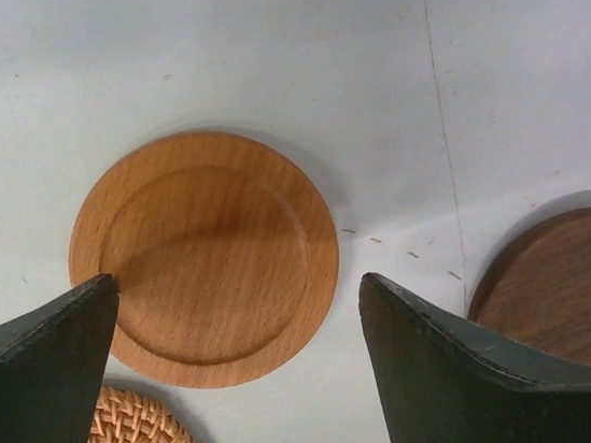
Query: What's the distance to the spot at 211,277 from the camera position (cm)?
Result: around 15 centimetres
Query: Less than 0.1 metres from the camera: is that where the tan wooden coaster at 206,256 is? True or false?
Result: false
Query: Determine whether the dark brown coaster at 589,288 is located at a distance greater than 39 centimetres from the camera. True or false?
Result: false
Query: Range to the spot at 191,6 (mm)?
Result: around 137 millimetres
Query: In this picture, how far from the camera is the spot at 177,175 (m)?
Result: around 0.14 metres
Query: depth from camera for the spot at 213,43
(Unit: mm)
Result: around 141 millimetres
